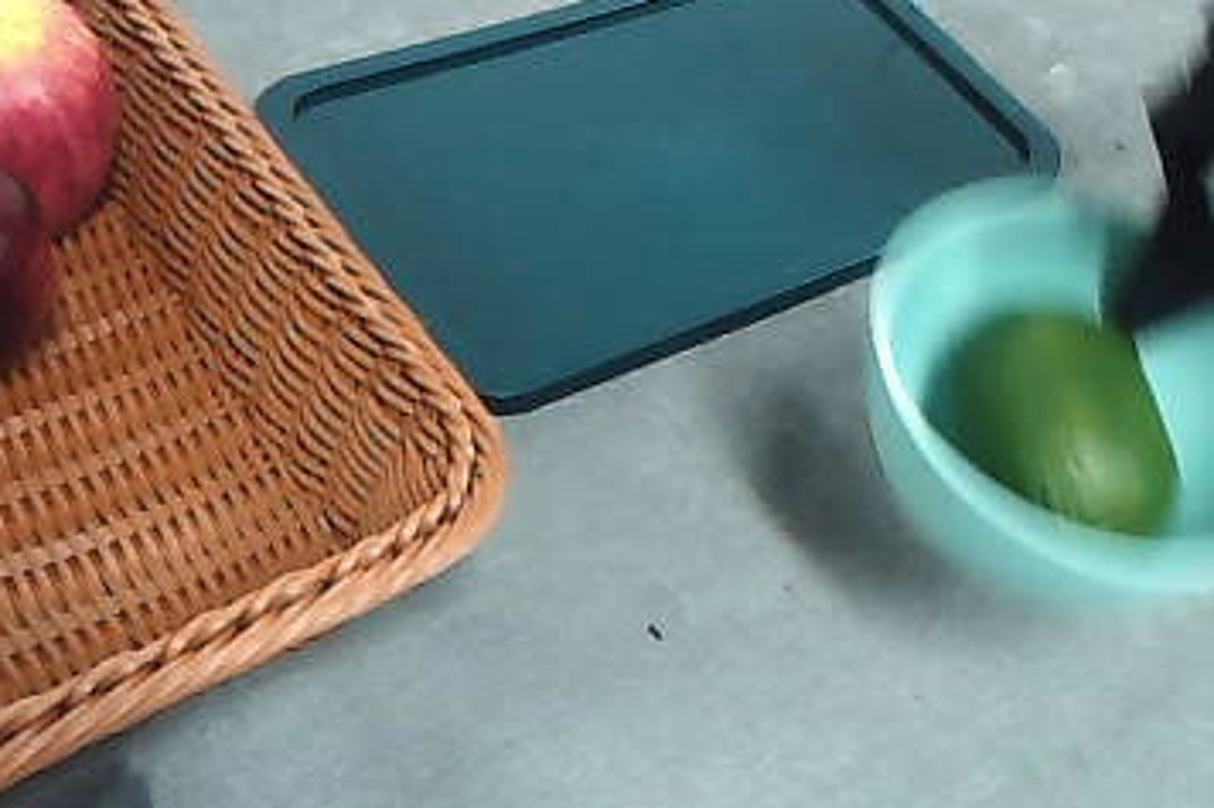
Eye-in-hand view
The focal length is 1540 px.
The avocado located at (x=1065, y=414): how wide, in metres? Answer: Approximately 0.055 metres.
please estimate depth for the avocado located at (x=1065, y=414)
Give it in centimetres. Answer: 41.0 centimetres or so.
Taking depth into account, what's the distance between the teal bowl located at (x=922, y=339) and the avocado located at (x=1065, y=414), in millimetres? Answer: Roughly 45 millimetres in a straight line.
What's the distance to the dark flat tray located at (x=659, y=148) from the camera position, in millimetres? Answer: About 554 millimetres from the camera.
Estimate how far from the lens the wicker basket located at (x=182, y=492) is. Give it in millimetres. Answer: Depth: 423 millimetres.
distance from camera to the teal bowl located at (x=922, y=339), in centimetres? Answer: It's roughly 42.8 centimetres from the lens.
